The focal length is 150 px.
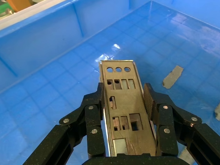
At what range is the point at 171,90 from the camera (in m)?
0.200

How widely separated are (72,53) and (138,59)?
11.1cm

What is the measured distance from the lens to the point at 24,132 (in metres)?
0.181

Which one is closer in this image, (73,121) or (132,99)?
(73,121)

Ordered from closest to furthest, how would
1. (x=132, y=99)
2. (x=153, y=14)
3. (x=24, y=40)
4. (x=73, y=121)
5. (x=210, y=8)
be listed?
(x=73, y=121) < (x=132, y=99) < (x=24, y=40) < (x=210, y=8) < (x=153, y=14)

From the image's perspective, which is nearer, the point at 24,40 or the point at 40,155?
the point at 40,155

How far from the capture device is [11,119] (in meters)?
0.192

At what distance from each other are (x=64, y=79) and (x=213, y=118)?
20.3 centimetres

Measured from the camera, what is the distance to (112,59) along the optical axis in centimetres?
23.9

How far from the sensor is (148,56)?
23.7cm

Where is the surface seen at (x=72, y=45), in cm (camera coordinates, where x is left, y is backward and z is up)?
(6.4, -25.3, 6.3)

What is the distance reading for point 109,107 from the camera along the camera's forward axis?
0.154 m

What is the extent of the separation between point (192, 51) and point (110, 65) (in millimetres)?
143

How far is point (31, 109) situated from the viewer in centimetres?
19.8

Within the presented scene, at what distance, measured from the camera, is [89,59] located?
0.241m

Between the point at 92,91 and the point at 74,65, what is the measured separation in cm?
5.8

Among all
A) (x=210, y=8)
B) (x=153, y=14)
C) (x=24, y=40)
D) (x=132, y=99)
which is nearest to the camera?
(x=132, y=99)

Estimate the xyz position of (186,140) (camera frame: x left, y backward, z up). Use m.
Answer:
(-0.056, -0.108, -0.043)

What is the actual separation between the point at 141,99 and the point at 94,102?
0.057 metres

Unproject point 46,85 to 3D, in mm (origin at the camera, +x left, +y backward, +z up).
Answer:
(91, -219, -4)

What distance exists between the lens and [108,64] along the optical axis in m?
0.189

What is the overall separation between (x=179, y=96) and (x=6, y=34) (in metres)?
0.228

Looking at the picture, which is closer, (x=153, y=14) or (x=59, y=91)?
(x=59, y=91)
